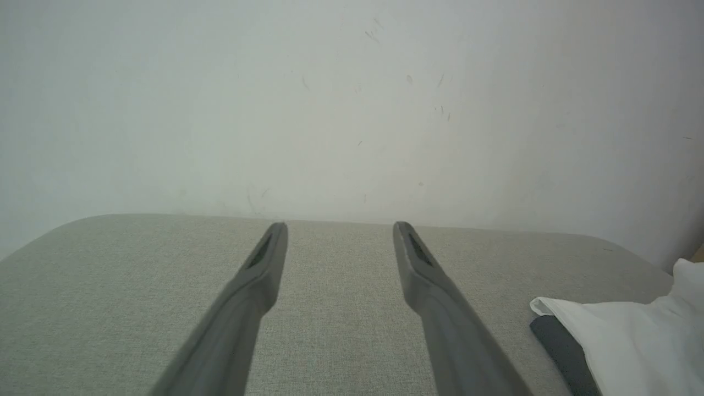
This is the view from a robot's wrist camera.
Between the spot at pixel column 473, row 123 and the spot at pixel column 85, row 265, the one that comes first in depth is the spot at pixel column 85, row 265.
The estimated depth of the spot at pixel column 535, row 304 from the camera is 308 mm.
The direct distance between the spot at pixel column 219, row 45 and the spot at pixel column 456, row 180 works out to 552 mm.
